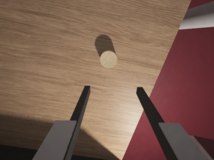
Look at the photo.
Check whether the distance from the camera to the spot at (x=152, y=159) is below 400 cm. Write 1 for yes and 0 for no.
1
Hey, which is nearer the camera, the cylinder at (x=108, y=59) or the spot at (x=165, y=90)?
cylinder at (x=108, y=59)
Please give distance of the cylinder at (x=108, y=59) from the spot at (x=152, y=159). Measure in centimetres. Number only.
218
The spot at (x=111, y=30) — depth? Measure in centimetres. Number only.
33
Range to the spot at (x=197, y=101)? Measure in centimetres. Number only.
123
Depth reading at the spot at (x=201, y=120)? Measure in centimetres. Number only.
135
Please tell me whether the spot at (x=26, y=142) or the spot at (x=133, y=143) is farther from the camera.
spot at (x=133, y=143)
